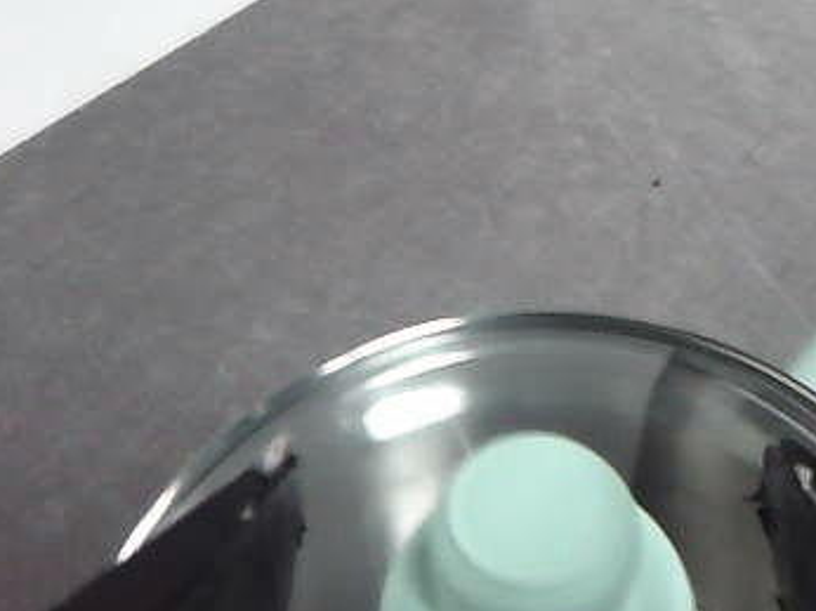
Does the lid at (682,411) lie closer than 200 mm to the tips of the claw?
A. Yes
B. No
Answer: A. Yes
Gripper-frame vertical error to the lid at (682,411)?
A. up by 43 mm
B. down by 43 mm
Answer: B. down by 43 mm
